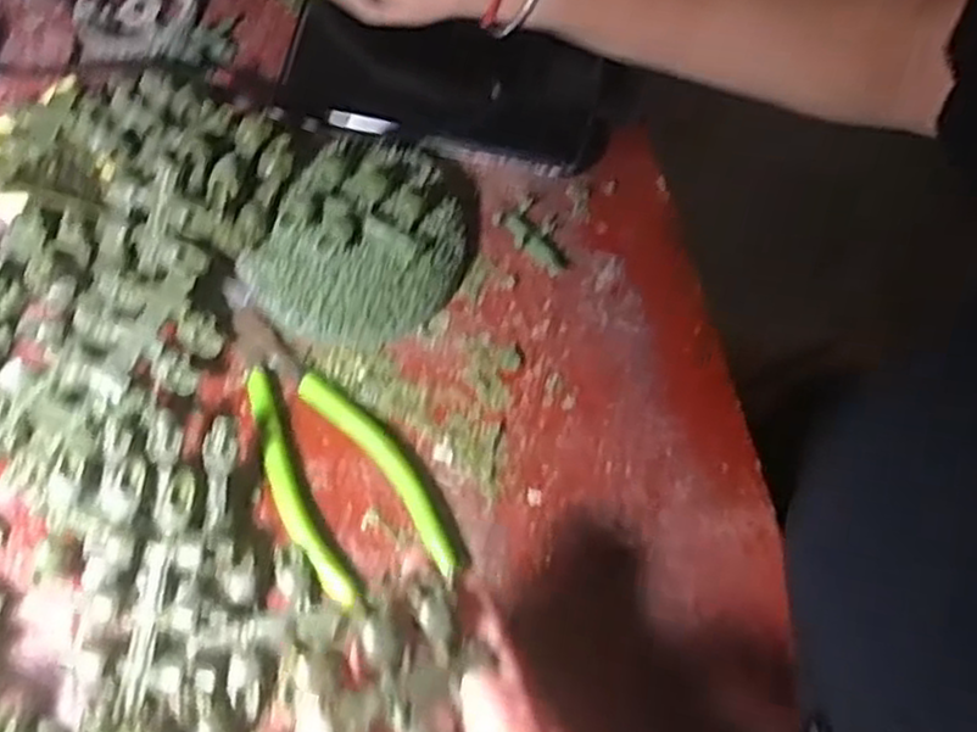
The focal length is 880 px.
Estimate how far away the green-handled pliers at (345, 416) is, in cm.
37.4
